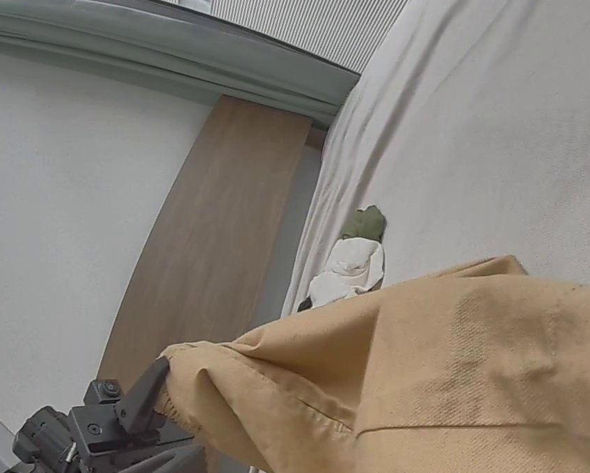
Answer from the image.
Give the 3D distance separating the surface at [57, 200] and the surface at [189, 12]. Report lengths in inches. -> 33.2 in
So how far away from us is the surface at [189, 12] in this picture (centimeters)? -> 131.2 cm
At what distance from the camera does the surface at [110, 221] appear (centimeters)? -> 119.4 cm
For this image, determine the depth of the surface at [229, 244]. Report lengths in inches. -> 46.5 in
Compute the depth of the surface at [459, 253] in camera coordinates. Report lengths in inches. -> 11.5 in
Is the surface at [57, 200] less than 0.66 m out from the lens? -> No
